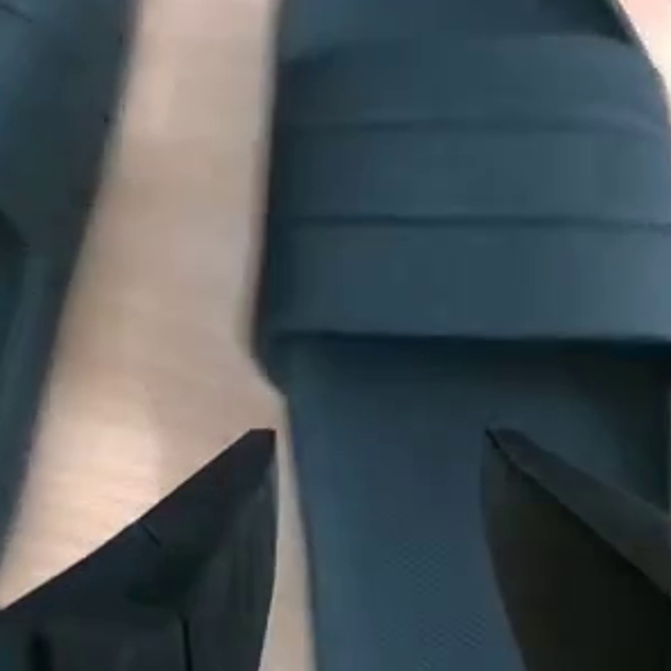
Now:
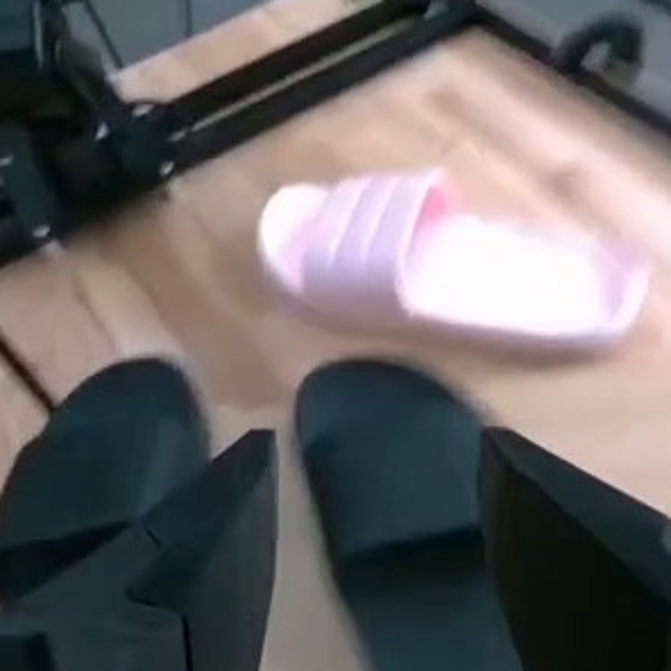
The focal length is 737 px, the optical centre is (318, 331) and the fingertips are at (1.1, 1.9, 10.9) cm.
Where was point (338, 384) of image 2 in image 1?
out of view
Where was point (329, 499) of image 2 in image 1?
[288, 197]
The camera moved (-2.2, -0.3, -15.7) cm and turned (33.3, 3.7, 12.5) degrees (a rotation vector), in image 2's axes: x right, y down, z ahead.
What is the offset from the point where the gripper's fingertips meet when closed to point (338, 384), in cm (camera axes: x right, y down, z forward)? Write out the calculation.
In image 1: out of view, so can't triangulate
Depth ~ 34.6 cm
Right of the camera = (x - centre x) * depth / focal length = (338 - 318) * 34.6 / 737 = 0.9 cm
Down from the camera = (y - centre y) * depth / focal length = (384 - 331) * 34.6 / 737 = 2.5 cm
Offset = (right, down, depth) - fingertips = (0.9, 2.5, 34.6) - (1.1, 1.9, 10.9) = (-0.2, 0.6, 23.7) cm
Would closing now pinch that exact spot? no
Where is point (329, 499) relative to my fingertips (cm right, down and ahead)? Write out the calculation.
In image 1: (288, 197)
Lens distortion: small
Without the rotation = (288, 197) rotated by (-33.3, -3.7, -12.5) degrees = (255, 657)
Parallax in y = 657 - 499 = 158 px
Pixels from centre = 657 - 331 = 326 px
Depth = (focal length * move down - pixels from centre * move ahead) / parallax = (737 * (-0.3) - 326 * (-15.7)) / 158 = (-221.1 - (-5118.2)) / 158 = 4897.1 / 158 = 31.0 cm
Right of the camera = (x - centre x) * depth / focal length = (329 - 318) * 31.0 / 737 = 0.5 cm
Down from the camera = (y - centre y) * depth / focal length = (499 - 331) * 31.0 / 737 = 7.1 cm
Offset = (right, down, depth) - fingertips = (0.5, 7.1, 31.0) - (1.1, 1.9, 10.9) = (-0.6, 5.2, 20.1) cm
Would closing now pinch that exact spot? no
